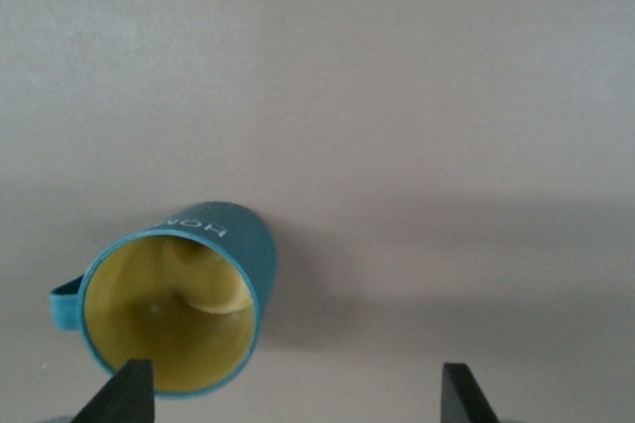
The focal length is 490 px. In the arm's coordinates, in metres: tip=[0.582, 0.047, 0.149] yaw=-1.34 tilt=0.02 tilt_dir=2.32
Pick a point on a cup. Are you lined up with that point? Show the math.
Cup: at (175, 300)
Spot straight below the gripper: (318, 258)
Offset right in the image ≈ -0.092 m
Offset up in the image ≈ -0.025 m
Image right, in the arm's axes = (cos(yaw), sin(yaw)) = (cos(-1.34), sin(-1.34)) = (0.229, -0.973)
Image up, in the arm's axes = (-sin(yaw), cos(yaw)) = (0.973, 0.229)
Move = offset right × image right + offset up × image up = -0.092 × (0.229, -0.973) + (-0.025) × (0.973, 0.229) = (-0.045, 0.084) m
Target = tip + move = (0.582, 0.047) + (-0.045, 0.084) = (0.537, 0.131) m
Distance to move = √((-0.045)² + 0.084²) = 0.095 m
Lined up (within 0.02 m)? 0.095 ≥ 0.02, so no
